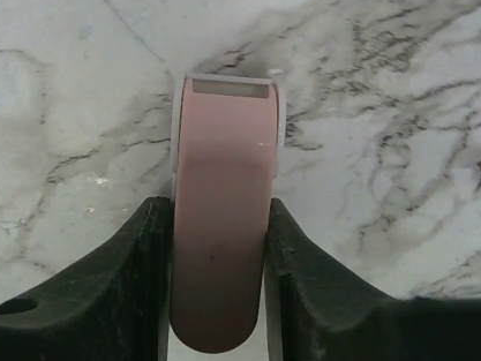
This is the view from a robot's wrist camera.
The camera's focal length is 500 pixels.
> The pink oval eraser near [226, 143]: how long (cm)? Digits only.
7.0
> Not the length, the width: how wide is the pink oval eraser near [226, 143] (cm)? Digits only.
2.3
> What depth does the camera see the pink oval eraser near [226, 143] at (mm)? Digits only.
118
